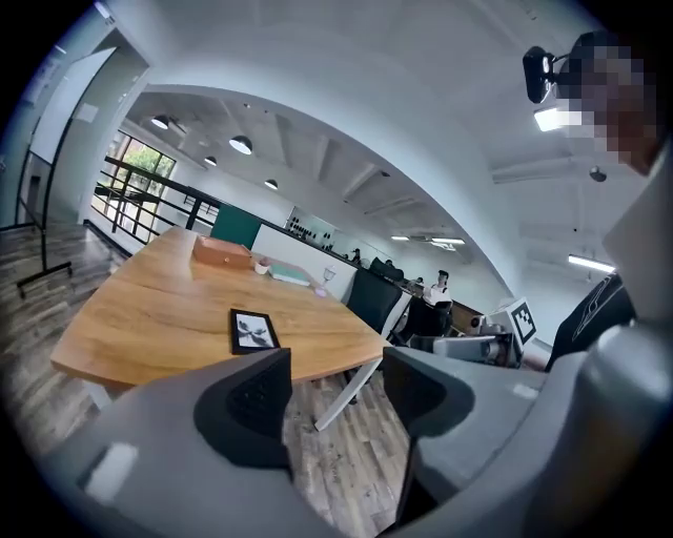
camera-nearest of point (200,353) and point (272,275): point (200,353)
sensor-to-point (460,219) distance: 5.9 feet
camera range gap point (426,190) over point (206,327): 4.4 feet
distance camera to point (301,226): 22.8 feet
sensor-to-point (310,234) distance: 23.3 feet
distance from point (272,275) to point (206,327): 1.7 feet
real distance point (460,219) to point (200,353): 8.6 feet
